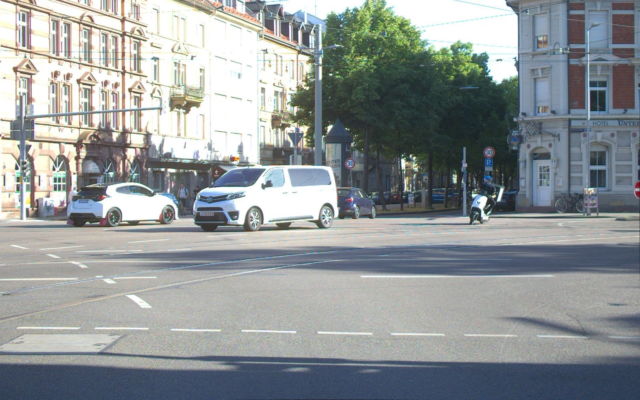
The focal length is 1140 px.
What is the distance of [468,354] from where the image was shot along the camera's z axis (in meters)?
9.78

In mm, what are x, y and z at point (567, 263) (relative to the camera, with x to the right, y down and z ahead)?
(4334, 1168, 19823)

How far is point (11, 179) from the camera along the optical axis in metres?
59.2

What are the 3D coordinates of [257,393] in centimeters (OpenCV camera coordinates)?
(-42, 137, 796)

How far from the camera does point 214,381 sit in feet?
27.5

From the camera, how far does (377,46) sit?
223 feet

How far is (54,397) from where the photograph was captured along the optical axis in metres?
7.66

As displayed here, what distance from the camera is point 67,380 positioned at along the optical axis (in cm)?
823

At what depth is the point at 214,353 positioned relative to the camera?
31.2 feet

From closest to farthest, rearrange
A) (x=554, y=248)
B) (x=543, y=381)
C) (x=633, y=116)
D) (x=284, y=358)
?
1. (x=543, y=381)
2. (x=284, y=358)
3. (x=554, y=248)
4. (x=633, y=116)

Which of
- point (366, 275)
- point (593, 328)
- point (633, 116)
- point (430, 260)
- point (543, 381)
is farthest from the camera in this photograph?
point (633, 116)

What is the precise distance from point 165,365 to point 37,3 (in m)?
55.5

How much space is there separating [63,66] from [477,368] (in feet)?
193

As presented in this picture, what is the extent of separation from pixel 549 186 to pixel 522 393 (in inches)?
2055

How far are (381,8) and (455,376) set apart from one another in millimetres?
62243

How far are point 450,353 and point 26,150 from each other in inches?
2107

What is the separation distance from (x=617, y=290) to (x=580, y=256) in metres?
6.08

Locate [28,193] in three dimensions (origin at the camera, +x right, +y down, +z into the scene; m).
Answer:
(-15.57, -0.14, 61.56)

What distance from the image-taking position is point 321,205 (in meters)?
33.8

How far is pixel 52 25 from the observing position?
208 feet

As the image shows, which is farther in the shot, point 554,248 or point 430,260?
point 554,248

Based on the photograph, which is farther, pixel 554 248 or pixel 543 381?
pixel 554 248

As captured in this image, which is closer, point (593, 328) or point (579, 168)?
point (593, 328)
